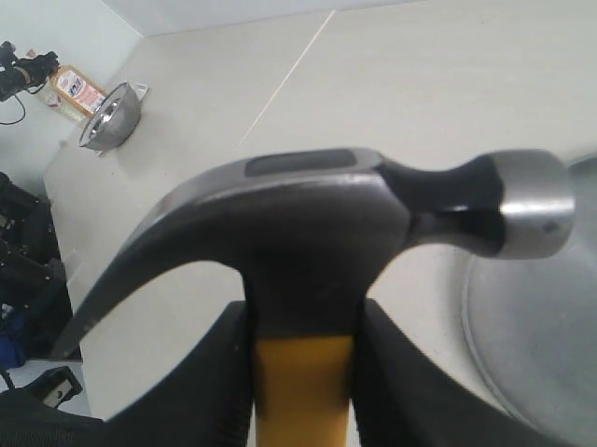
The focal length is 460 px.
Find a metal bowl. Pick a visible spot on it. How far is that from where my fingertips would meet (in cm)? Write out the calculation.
Where the fingertips would meet: at (302, 335), depth ≈ 12.0 cm
Metal bowl: at (117, 116), depth ≈ 127.4 cm
Forward = object depth − fingertip depth = 127.4 − 12.0 = 115.4 cm
Right of the fingertips ≈ -49.7 cm
Down from the fingertips ≈ -28.1 cm
Distance = √(forward² + right² + down²) = √(115.4² + (-49.7)² + (-28.1)²) = 128.8 cm
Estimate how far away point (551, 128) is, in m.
0.38
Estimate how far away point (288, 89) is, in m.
0.76
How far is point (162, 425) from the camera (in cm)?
6.6
